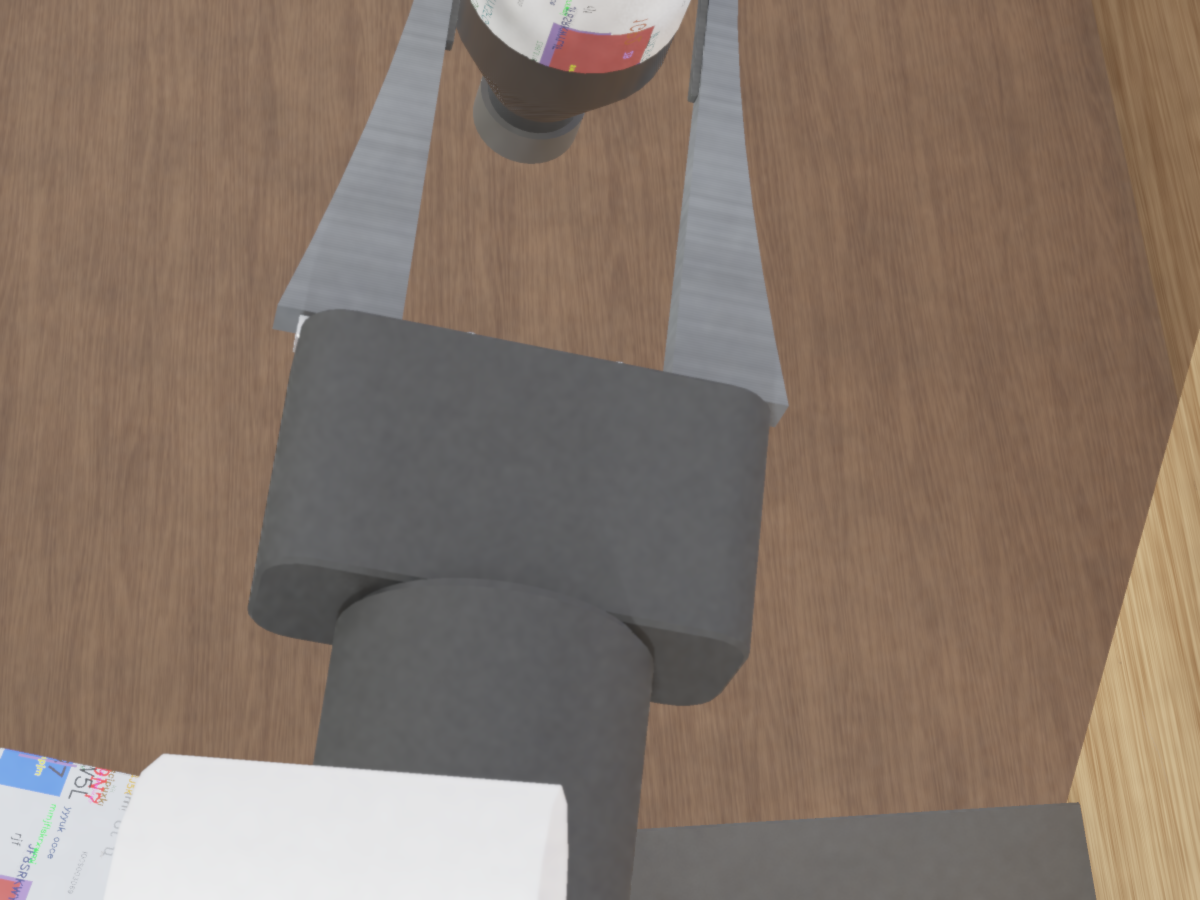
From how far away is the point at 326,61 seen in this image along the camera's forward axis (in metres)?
2.006

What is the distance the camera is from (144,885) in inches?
14.08

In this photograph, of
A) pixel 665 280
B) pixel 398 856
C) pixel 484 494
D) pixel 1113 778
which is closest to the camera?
pixel 398 856

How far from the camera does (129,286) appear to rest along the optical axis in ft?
6.202

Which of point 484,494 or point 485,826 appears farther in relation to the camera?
point 484,494

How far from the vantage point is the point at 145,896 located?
357 millimetres

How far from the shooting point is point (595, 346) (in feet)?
6.066

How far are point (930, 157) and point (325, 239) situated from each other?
139.4cm

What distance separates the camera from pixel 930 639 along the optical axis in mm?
1709

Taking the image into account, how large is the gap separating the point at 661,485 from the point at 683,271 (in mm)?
67

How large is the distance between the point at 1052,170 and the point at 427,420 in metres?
1.436

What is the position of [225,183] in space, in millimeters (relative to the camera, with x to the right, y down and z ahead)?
(-282, -200, 1942)

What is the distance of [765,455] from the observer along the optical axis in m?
0.577

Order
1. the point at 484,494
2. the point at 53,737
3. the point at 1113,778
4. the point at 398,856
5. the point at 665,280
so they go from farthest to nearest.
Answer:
the point at 665,280
the point at 53,737
the point at 1113,778
the point at 484,494
the point at 398,856

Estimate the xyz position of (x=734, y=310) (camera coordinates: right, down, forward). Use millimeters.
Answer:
(31, -33, 604)

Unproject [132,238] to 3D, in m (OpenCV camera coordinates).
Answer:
(-0.347, -0.157, 1.915)

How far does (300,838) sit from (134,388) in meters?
1.510

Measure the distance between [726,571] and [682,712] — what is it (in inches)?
44.82

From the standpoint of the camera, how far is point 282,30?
2026 mm

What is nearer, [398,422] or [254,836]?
[254,836]

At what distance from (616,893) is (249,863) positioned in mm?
176

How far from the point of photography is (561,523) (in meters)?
0.552
